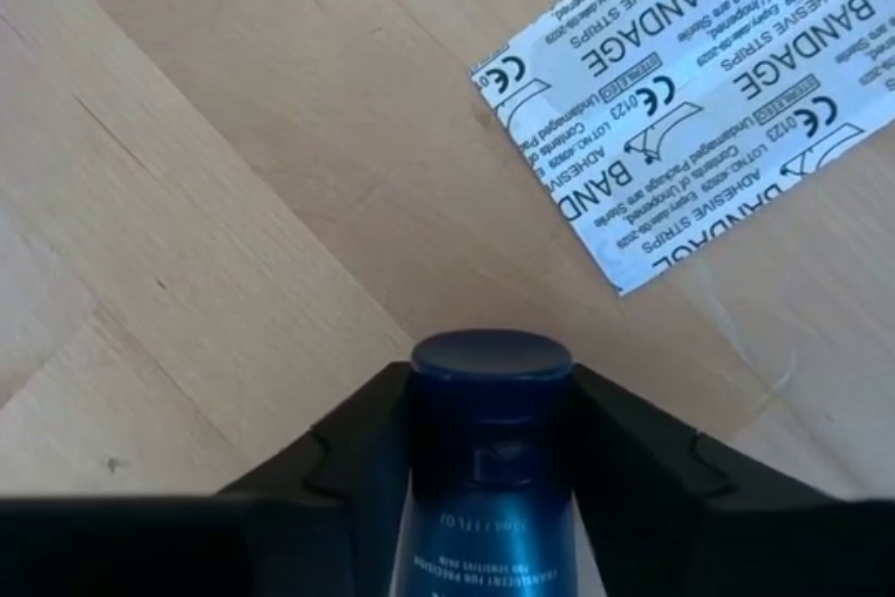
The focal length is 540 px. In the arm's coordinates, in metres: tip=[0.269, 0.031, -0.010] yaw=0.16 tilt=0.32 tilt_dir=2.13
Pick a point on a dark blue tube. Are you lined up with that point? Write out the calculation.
Dark blue tube: at (491, 435)
Where the gripper would land: (491, 387)
Error right in the picture ≈ 0.001 m
Error up in the picture ≈ -0.003 m
Picture right, in the arm's axes = (cos(yaw), sin(yaw)) = (cos(0.16), sin(0.16)) = (0.987, 0.159)
Picture up, in the arm's axes = (-sin(yaw), cos(yaw)) = (-0.159, 0.987)
Move = error right × picture right + error up × picture up = 0.001 × (0.987, 0.159) + (-0.003) × (-0.159, 0.987) = (0.001, -0.003) m
New position = tip + move = (0.269, 0.031) + (0.001, -0.003) = (0.270, 0.028) m
Distance to move = √(0.001² + (-0.003)²) = 0.003 m
Lined up (within 0.02 m)? 0.003 < 0.02, so yes
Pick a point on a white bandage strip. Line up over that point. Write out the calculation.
White bandage strip: at (691, 115)
Where the gripper would land: (491, 387)
Error right in the picture ≈ 0.039 m
Error up in the picture ≈ 0.053 m
Picture right, in the arm's axes = (cos(yaw), sin(yaw)) = (cos(0.16), sin(0.16)) = (0.987, 0.159)
Picture up, in the arm's axes = (-sin(yaw), cos(yaw)) = (-0.159, 0.987)
Move = error right × picture right + error up × picture up = 0.039 × (0.987, 0.159) + 0.053 × (-0.159, 0.987) = (0.030, 0.059) m
New position = tip + move = (0.269, 0.031) + (0.030, 0.059) = (0.299, 0.090) m
Distance to move = √(0.030² + 0.059²) = 0.066 m
Lined up before the move (within 0.02 m)? 0.066 ≥ 0.02, so no
